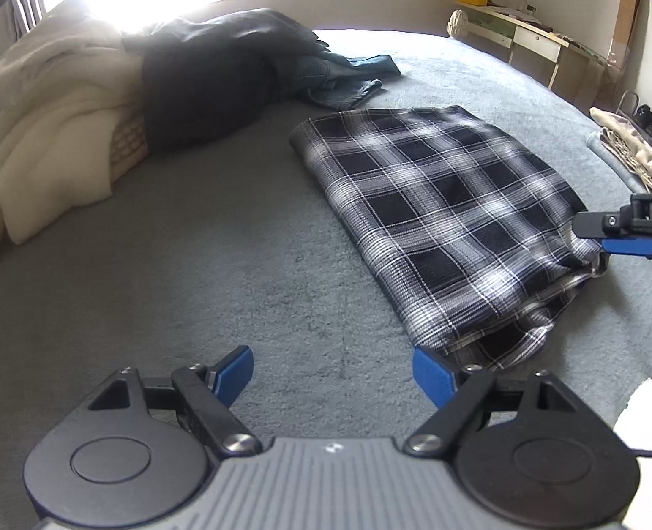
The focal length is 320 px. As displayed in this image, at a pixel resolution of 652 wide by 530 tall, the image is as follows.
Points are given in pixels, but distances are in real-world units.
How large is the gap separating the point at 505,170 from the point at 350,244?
173mm

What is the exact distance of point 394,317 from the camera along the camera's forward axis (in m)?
0.20

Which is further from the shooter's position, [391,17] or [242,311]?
[391,17]

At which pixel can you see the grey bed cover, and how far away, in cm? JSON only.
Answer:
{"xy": [212, 250], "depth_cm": 23.4}

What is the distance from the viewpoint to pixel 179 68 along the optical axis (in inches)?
10.00

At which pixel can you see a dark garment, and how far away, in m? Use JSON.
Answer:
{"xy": [212, 86], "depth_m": 0.282}

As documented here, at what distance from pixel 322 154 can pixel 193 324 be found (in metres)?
0.17

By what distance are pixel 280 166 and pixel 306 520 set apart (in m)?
0.30

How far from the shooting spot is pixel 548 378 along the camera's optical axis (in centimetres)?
7.3

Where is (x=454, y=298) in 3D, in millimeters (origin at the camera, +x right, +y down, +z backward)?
(81, 21, -187)

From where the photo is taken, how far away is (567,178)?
12.18 inches

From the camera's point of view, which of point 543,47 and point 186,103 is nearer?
point 186,103

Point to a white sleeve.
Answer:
(643, 411)

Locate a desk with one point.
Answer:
[529,34]

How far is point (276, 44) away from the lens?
312mm

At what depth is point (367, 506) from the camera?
3.9 centimetres

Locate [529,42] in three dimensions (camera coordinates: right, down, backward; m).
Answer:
(0.822, -0.927, -0.845)

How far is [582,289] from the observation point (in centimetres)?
21.3

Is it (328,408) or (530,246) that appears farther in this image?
(530,246)

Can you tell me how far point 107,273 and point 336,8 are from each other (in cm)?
156.8

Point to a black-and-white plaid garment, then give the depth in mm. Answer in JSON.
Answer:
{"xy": [449, 211], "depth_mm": 232}

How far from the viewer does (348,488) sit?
44mm
